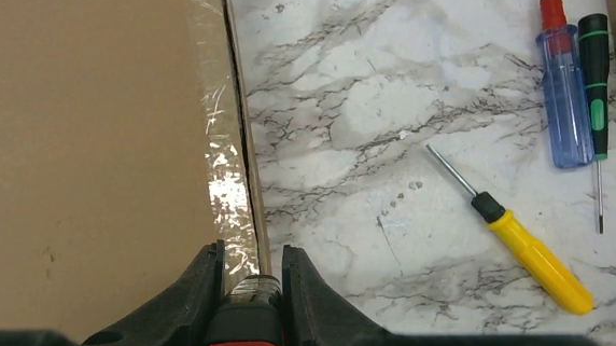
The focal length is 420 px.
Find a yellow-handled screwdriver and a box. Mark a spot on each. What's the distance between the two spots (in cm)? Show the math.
Yellow-handled screwdriver: at (554, 276), depth ≈ 26.8 cm
Box: at (108, 158), depth ≈ 25.4 cm
Offset across the image ≈ 28.9 cm
Depth offset = 26.8 - 25.4 = 1.4 cm
Total distance = sqrt(offset across the image^2 + depth offset^2) = sqrt(28.9^2 + 1.4^2) = 28.9 cm
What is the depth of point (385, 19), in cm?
31.2
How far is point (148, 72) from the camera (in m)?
0.256
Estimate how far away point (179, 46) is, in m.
0.256
